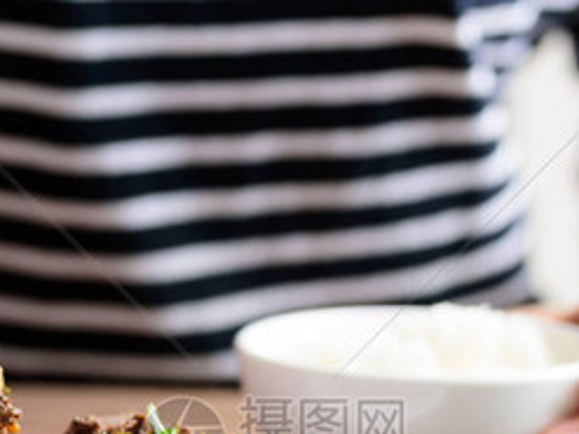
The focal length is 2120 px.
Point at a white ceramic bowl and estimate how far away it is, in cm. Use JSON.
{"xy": [413, 404], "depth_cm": 80.9}
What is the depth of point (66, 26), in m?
0.981
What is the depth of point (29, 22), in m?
0.984
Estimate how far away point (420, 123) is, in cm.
105.3
